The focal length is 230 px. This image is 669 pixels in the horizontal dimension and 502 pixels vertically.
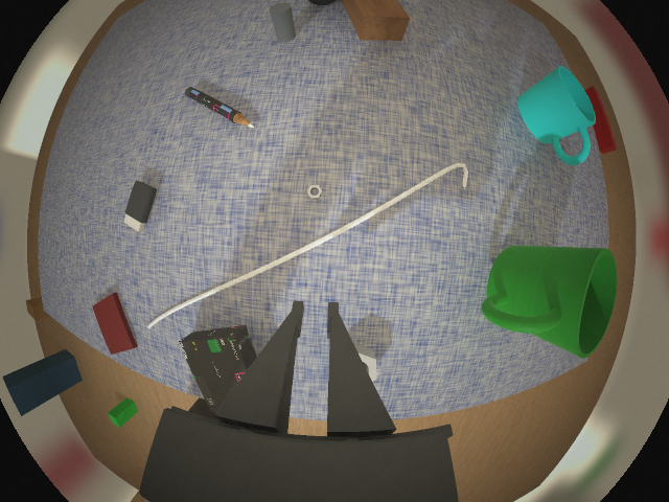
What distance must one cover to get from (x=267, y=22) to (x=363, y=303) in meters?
0.321

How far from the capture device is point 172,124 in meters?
0.163

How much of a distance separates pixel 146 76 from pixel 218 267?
0.924ft

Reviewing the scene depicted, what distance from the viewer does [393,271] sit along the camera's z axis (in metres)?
0.170

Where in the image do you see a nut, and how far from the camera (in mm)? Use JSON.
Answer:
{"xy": [315, 187], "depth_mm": 163}

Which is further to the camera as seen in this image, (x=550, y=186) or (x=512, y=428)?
(x=512, y=428)

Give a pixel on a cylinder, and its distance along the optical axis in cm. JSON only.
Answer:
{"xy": [282, 22], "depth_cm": 13.3}

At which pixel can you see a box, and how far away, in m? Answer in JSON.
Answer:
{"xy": [218, 360], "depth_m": 0.146}

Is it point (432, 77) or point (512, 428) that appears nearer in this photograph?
point (432, 77)

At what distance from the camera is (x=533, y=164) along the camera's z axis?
0.552 ft

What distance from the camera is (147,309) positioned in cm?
16.9

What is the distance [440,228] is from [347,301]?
95 millimetres

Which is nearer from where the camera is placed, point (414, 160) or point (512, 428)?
point (414, 160)

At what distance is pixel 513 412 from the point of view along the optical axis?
3.709ft

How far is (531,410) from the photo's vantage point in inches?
44.79

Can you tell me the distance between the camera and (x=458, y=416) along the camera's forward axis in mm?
1116

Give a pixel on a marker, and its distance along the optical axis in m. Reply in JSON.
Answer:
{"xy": [217, 107], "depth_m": 0.153}

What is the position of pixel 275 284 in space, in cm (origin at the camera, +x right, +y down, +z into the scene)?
(-4.5, 2.6, 17.0)

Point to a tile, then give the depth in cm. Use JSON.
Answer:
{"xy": [114, 324], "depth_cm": 16.2}

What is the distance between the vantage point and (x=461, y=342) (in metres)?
0.173

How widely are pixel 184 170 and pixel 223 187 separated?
0.048 m

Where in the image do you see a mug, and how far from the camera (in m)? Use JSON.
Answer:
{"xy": [554, 290], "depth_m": 0.095}

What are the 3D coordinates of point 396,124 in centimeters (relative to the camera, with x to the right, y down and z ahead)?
(5.2, -10.6, 16.6)
